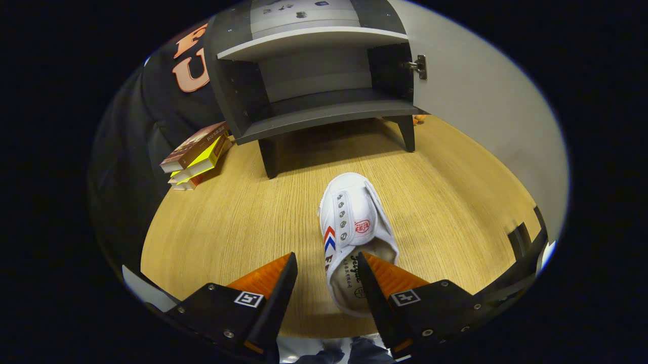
Input: Now determine: the wooden floor seen at (227, 222) or point (258, 157), which is farther from the camera?
Output: point (258, 157)
Input: Let me know the depth of the white shoe seen at (354, 227).
Output: about 15.4 cm
Input: Point (389, 84) — depth?
Output: about 33.0 cm
Input: Which is closer: point (332, 161), point (428, 292)?
Output: point (428, 292)
Input: Kindly provide the distance between point (389, 84) and the white shoe seen at (354, 227).
Output: about 42.2 cm
